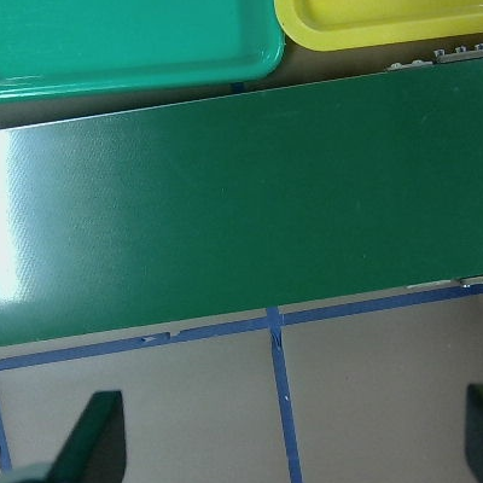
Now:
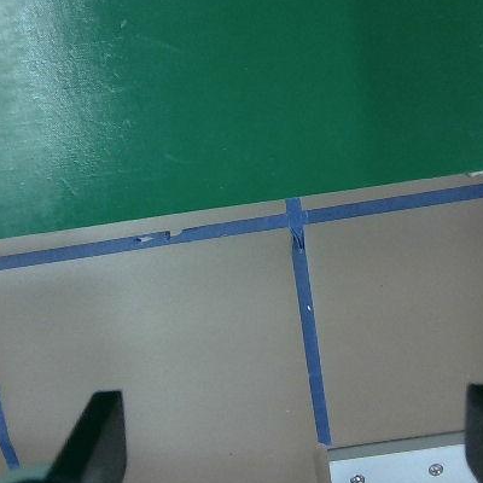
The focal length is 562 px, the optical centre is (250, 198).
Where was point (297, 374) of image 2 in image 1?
[277, 458]
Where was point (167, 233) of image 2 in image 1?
[167, 334]
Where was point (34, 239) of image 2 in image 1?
[55, 339]
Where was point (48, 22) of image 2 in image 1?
[85, 174]
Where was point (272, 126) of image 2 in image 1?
[253, 250]
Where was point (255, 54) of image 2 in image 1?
[240, 197]
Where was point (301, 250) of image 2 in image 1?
[279, 348]
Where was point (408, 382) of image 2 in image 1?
[374, 464]
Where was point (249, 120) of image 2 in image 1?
[235, 245]
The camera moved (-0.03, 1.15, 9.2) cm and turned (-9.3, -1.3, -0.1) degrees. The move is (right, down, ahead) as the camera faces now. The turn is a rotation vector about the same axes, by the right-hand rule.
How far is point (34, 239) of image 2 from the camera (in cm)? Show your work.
Same point in image 1: (55, 339)
Lens distortion: small
With the camera's turn undone = (55, 339) rotated by (9.3, 1.3, 0.1) degrees = (74, 244)
Disparity in x = 74 − 34 = 40 px
Pixels from centre = 74 − 250 = -176 px
Depth = (focal length × move right − pixels from centre × move ahead) ÷ disparity = (562 × (-0.03) − (-176) × 9.2) ÷ 40 = (-16.86 − (-1619.2)) ÷ 40 = 1602.34 ÷ 40 = 40.1 cm
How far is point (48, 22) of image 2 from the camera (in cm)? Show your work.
Same point in image 1: (85, 174)
Lens distortion: small
With the camera's turn undone = (85, 174) rotated by (9.3, 1.3, 0.1) degrees = (96, 81)
Disparity in y = 81 − 22 = 59 px
Pixels from centre = 81 − 198 = -117 px
Depth = (focal length × move down − pixels from centre × move ahead) ÷ disparity = (562 × 1.15 − (-117) × 9.2) ÷ 59 = (646.3 − (-1076.4)) ÷ 59 = 1722.7 ÷ 59 = 29.2 cm
